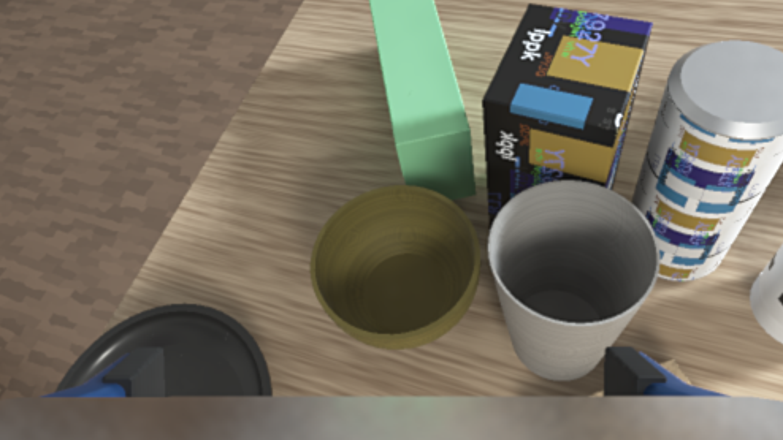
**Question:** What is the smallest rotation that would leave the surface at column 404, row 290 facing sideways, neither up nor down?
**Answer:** 90 degrees.

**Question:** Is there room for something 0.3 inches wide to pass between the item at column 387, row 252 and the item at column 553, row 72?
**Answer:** Yes.

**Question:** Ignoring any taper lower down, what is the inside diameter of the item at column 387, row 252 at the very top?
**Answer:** 3.4 inches.

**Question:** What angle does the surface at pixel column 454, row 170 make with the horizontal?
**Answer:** 90 degrees.

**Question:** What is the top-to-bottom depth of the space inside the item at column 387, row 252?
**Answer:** 1.7 inches.

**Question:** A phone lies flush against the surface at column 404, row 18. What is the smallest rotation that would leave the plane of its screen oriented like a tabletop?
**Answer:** 0 degrees.

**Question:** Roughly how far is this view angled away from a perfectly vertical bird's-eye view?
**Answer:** 32 degrees.

